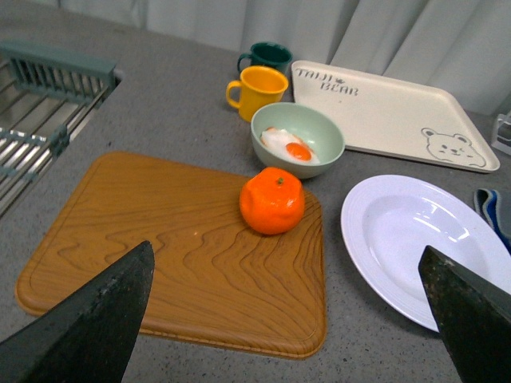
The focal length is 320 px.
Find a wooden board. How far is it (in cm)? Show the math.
Position in the image: (235, 287)
Edge pixels: (50, 228), (323, 276)
Apparent size = sqrt((323 - 50)^2 + (276 - 228)^2) = 277 px
Actual size ≈ 29.3 cm
Distance = focal length * actual size / apparent size = 320 * 29.3 / 277 = 33.8 cm
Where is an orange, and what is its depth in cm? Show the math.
Position in the image: (272, 197)
Edge pixels: (272, 167), (272, 234)
Apparent size = 234 - 167 = 67 px
Actual size ≈ 7.5 cm
Distance = focal length * actual size / apparent size = 320 * 7.5 / 67 = 35.8 cm
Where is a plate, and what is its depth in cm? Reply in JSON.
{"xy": [393, 215], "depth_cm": 43.4}
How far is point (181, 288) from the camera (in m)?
0.31
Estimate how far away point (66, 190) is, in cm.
37.5
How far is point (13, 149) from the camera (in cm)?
47.4
